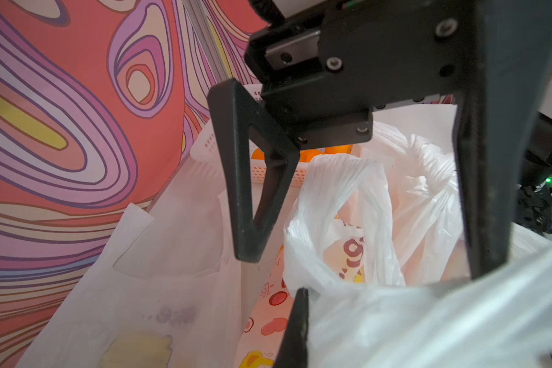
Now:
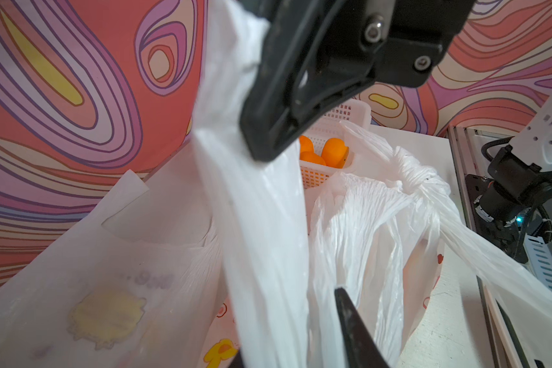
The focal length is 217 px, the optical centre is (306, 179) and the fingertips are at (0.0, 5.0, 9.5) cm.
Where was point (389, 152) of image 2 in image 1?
[404, 143]
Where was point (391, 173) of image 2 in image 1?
[411, 167]
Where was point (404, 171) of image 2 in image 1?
[425, 163]
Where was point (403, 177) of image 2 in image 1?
[425, 171]
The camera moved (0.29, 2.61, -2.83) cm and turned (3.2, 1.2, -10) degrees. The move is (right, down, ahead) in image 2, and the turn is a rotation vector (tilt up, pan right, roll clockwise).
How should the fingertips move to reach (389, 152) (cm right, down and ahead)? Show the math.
Match in image 1: (404, 143)
Lens distortion: small
With the camera's turn undone = (404, 143) rotated by (-3.2, -1.2, 10) degrees = (402, 172)
Parallax in y = 172 - 152 = 20 px
Pixels from centre = 172 - 179 = -7 px
Depth = (focal length * move down - pixels from centre * move ahead) / parallax = (217 * 2.61 - (-7) * (-2.83)) / 20 = (566.37 - 19.81) / 20 = 546.56 / 20 = 27.3 cm
Right of the camera: about 10.5 cm
Down from the camera: about -3.1 cm
Offset = (right, down, depth) - fingertips = (10.5, -3.1, 27.3) - (0.0, 5.0, 9.5) = (10.5, -8.1, 17.8) cm
Between the fingers? no
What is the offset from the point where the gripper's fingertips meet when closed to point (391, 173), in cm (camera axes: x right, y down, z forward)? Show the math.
Match in image 1: (411, 167)
Lens distortion: small
With the camera's turn undone = (411, 167) rotated by (-3.2, -1.2, 10) degrees = (405, 197)
Parallax in y = 197 - 173 = 24 px
Pixels from centre = 197 - 179 = 18 px
Depth = (focal length * move down - pixels from centre * move ahead) / parallax = (217 * 2.61 - 18 * (-2.83)) / 24 = (566.37 - (-50.94)) / 24 = 617.31 / 24 = 25.7 cm
Right of the camera = (x - centre x) * depth / focal length = (391 - 306) * 25.7 / 217 = 10.1 cm
Down from the camera = (y - centre y) * depth / focal length = (173 - 179) * 25.7 / 217 = -0.7 cm
Offset = (right, down, depth) - fingertips = (10.1, -0.7, 25.7) - (0.0, 5.0, 9.5) = (10.1, -5.7, 16.2) cm
Between the fingers? no
